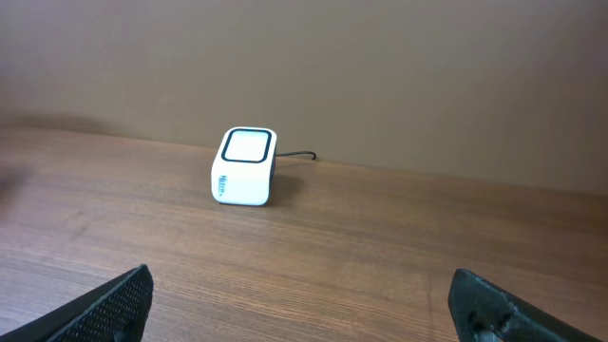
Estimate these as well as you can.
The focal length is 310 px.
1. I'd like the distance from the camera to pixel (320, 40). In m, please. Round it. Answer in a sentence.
In this image, the depth of pixel (320, 40) is roughly 0.55m.
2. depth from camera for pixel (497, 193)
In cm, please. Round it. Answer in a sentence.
Pixel (497, 193) sits 55cm from the camera.
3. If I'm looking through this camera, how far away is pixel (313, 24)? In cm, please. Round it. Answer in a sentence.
From the viewpoint of this photo, pixel (313, 24) is 54cm away.
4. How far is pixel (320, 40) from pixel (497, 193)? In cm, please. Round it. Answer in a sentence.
Measured point to point, pixel (320, 40) and pixel (497, 193) are 42cm apart.
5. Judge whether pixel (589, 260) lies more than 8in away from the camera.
Yes
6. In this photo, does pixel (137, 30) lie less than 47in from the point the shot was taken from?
Yes
